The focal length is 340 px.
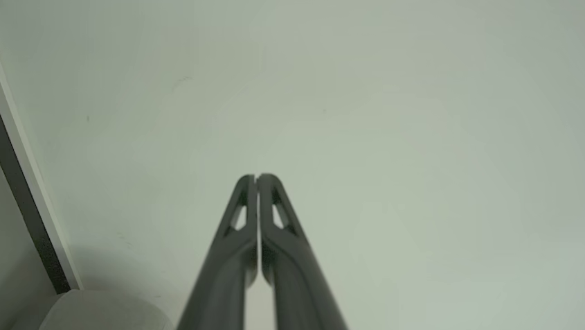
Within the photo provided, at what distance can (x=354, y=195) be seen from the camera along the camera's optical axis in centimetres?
69.8

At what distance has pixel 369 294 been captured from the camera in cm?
85.6

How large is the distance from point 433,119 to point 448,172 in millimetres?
123

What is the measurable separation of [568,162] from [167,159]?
2.467 feet

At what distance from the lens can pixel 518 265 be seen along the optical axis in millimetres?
826

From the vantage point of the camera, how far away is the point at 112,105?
0.555 metres

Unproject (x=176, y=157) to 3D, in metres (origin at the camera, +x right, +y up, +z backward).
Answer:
(-0.221, 0.014, -0.621)

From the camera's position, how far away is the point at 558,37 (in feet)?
1.824

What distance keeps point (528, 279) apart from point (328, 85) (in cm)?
69.3

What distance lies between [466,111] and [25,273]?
942 mm

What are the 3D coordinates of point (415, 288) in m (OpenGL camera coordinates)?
(0.293, -0.297, -0.854)

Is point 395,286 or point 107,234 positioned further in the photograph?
point 395,286

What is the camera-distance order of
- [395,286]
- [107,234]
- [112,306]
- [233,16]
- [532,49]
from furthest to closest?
[395,286] → [107,234] → [112,306] → [532,49] → [233,16]

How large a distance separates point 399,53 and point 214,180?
1.297 ft

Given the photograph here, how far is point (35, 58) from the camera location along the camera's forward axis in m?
0.500

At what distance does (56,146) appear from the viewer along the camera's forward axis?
1.923 ft

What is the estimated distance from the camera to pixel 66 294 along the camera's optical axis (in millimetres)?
648

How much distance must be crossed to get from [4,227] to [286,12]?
26.56 inches

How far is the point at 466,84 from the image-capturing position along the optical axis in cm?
58.9

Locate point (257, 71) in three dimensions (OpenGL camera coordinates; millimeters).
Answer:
(-58, 154, -549)

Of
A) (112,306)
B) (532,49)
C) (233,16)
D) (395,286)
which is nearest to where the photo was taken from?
(233,16)

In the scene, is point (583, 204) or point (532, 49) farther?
point (583, 204)

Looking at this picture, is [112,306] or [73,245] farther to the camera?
[73,245]
